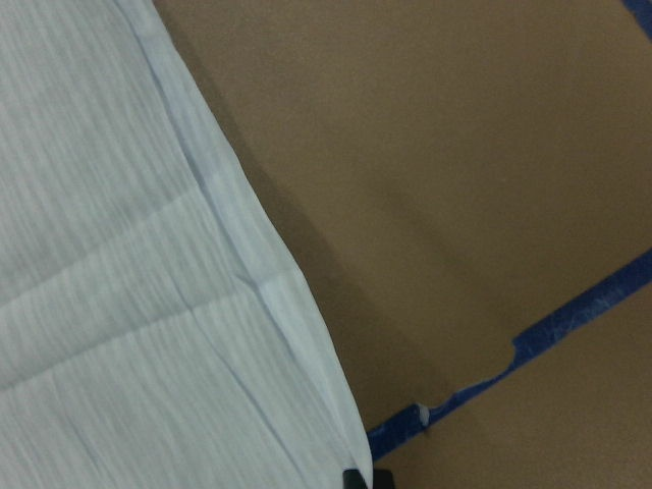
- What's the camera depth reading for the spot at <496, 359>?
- ~172 millimeters
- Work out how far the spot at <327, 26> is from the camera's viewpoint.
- ~191 millimeters
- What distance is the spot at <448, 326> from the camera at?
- ~174 millimeters
